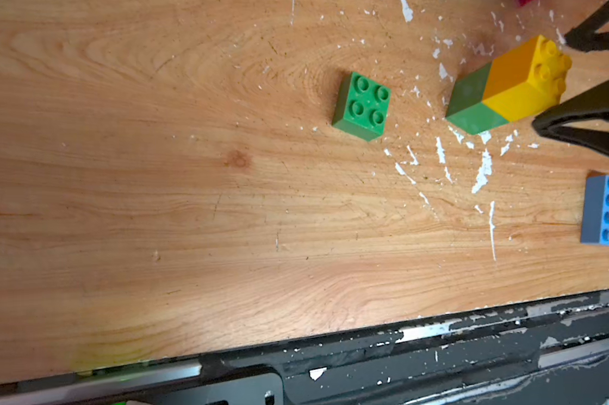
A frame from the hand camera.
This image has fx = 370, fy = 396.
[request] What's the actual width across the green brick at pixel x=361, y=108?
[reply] 3.4 cm
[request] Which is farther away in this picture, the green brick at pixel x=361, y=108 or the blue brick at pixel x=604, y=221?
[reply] the blue brick
